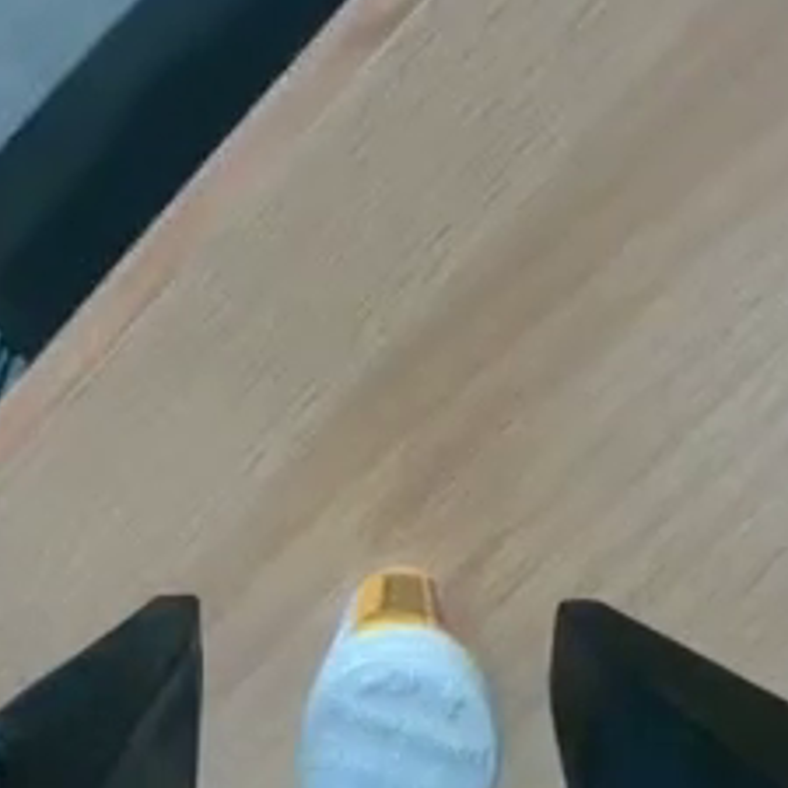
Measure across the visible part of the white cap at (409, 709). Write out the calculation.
Physical size ≈ 1.6 cm
Edges: (306, 709), (492, 709)
Apparent size = 492 - 306 = 186 px
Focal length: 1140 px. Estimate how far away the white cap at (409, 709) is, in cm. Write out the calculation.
Distance = focal length * physical size / apparent size = 1140 * 1.6 / 186 = 9.8 cm
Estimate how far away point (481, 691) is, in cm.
10.0
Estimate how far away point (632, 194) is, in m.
0.17
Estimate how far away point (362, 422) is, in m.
0.17
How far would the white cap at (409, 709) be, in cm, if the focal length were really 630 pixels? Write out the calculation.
Distance = focal length * physical size / apparent size = 630 * 1.6 / 186 = 5.4 cm
